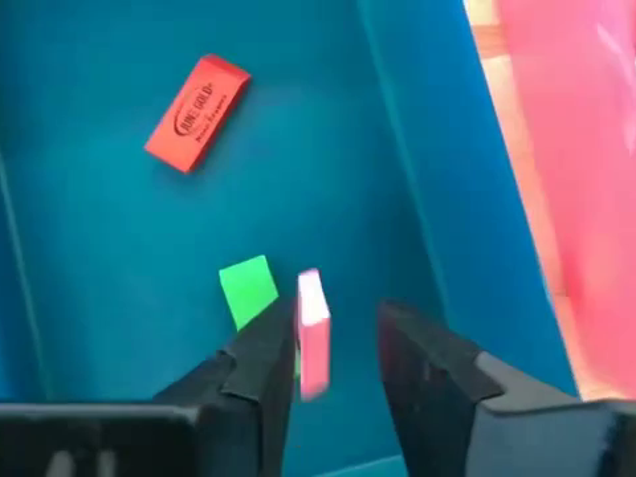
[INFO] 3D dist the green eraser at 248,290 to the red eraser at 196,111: 3 inches.
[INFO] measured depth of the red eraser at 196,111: 7 inches.
